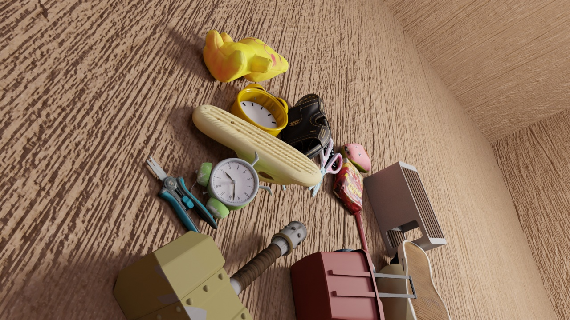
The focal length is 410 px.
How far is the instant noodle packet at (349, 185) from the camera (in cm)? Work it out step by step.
Opposite edges: (344, 158), (353, 214)
Actual size across the view ~ 14.2 cm
Size in pixels = sqrt((353 - 344)**2 + (214 - 158)**2) = 57 px
Depth = focal length * actual size / size in pixels = 410 * 14.2 / 57 = 102.1 cm
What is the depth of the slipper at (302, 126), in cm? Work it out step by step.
Opposite edges: (320, 98), (290, 145)
Actual size across the view ~ 12.4 cm
Size in pixels = sqrt((320 - 290)**2 + (145 - 98)**2) = 56 px
Depth = focal length * actual size / size in pixels = 410 * 12.4 / 56 = 90.8 cm
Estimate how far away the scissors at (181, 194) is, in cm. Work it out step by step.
Opposite edges: (148, 156), (216, 228)
Actual size across the view ~ 14.8 cm
Size in pixels = sqrt((216 - 148)**2 + (228 - 156)**2) = 99 px
Depth = focal length * actual size / size in pixels = 410 * 14.8 / 99 = 61.3 cm
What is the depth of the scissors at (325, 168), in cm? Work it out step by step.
Opposite edges: (332, 138), (312, 197)
Actual size across the view ~ 14.2 cm
Size in pixels = sqrt((332 - 312)**2 + (197 - 138)**2) = 62 px
Depth = focal length * actual size / size in pixels = 410 * 14.2 / 62 = 93.9 cm
